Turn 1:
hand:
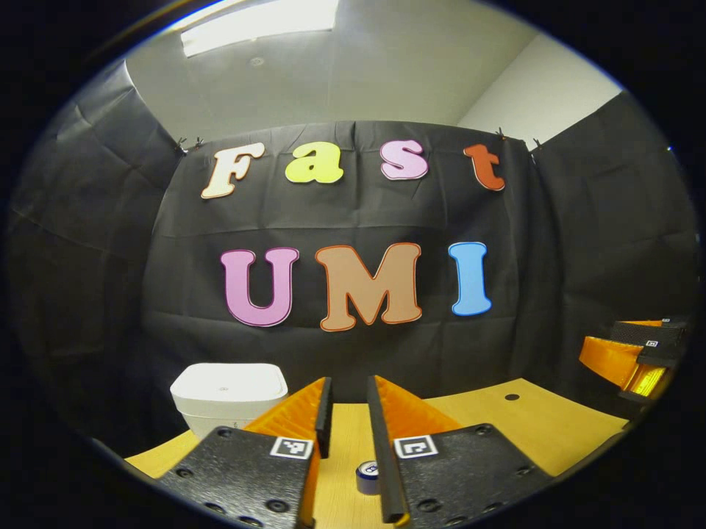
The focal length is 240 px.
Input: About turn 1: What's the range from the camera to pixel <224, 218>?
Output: 76.1 centimeters
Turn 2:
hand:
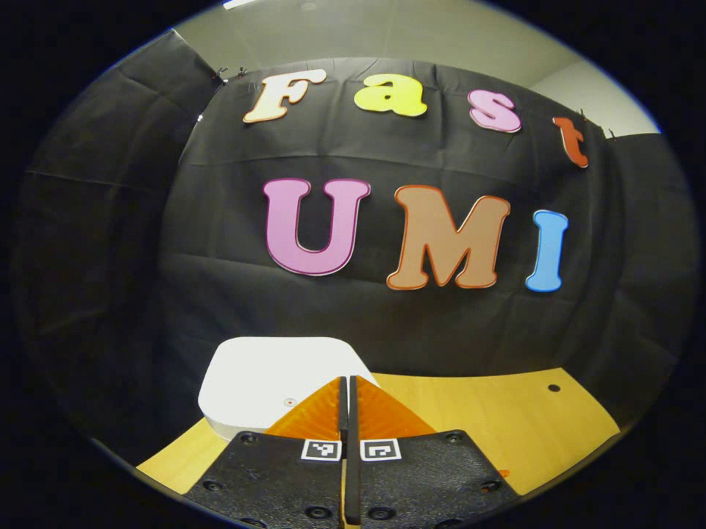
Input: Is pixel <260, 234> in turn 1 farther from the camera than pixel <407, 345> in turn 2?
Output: yes
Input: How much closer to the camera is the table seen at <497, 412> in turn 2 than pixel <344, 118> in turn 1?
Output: 146.9 centimeters
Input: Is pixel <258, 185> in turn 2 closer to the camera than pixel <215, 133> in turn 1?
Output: yes
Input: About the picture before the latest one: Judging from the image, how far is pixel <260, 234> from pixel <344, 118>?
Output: 190.5 centimeters
